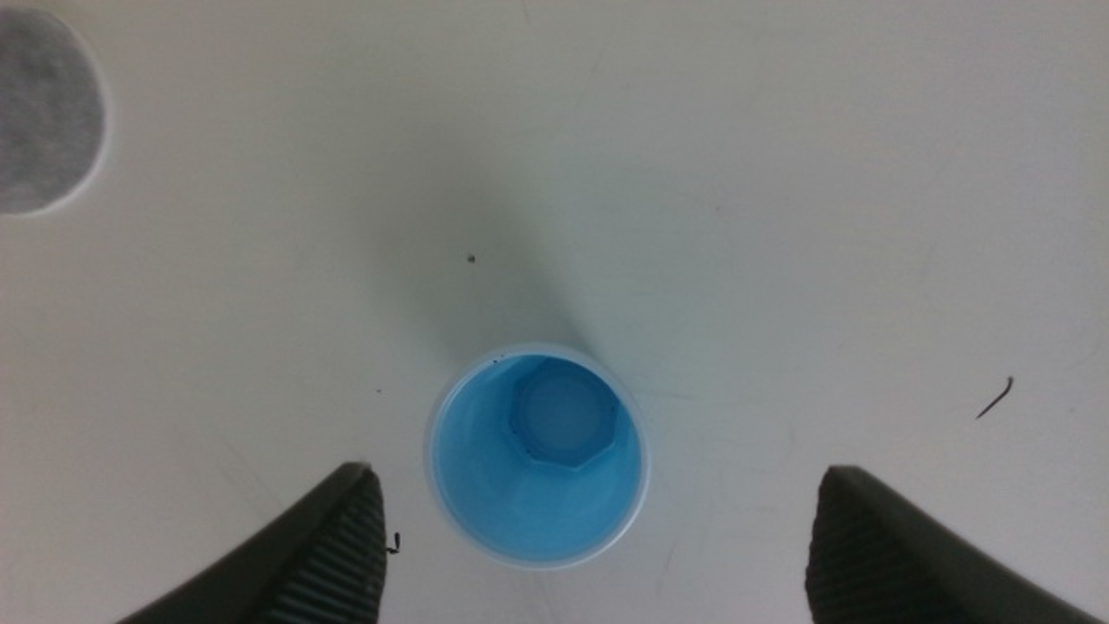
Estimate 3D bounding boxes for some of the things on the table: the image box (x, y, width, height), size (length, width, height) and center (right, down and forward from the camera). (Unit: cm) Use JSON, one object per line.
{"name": "blue plastic cup", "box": [426, 343, 224, 226], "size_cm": [6.8, 5.9, 7.7], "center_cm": [-0.3, 4.5, 27.3]}

